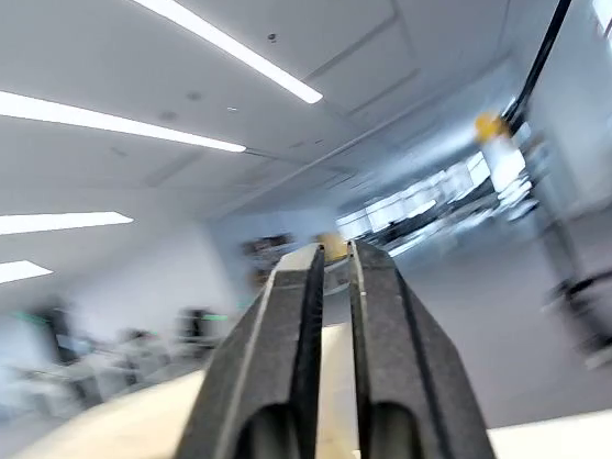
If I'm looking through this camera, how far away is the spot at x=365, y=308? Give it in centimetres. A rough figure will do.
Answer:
6 cm
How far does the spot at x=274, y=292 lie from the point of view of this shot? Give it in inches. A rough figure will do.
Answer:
3 in
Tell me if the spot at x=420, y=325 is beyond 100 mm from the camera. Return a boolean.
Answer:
false
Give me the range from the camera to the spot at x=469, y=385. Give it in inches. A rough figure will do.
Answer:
2 in
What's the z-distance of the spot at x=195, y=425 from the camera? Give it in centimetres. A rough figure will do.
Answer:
6 cm
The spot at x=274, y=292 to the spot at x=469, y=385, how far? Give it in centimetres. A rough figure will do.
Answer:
4 cm
